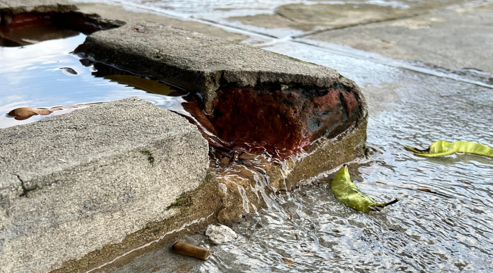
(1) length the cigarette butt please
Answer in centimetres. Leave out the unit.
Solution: 2.2
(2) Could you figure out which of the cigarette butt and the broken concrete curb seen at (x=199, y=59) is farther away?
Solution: broken concrete curb
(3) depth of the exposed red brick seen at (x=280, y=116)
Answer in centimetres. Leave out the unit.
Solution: 46.7
